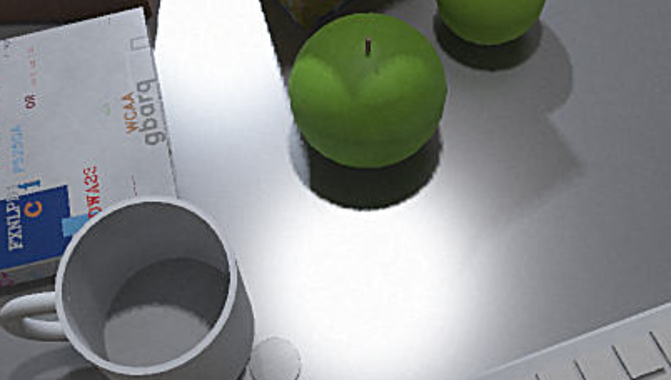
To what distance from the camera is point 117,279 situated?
425 mm

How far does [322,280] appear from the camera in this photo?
440 mm

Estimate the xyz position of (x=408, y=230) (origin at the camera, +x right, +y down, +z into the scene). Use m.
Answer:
(0.037, 0.021, 0.452)

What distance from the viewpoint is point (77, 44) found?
48.0 centimetres

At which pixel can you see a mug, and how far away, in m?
(149, 302), 0.431 m

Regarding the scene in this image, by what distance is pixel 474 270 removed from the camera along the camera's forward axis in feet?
1.45

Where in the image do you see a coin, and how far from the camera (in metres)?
(274,364), 0.420 metres

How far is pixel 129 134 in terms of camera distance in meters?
0.45

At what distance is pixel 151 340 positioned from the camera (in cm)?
42.3

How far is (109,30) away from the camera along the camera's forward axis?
0.48 m

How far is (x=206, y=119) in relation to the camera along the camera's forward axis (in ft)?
1.58
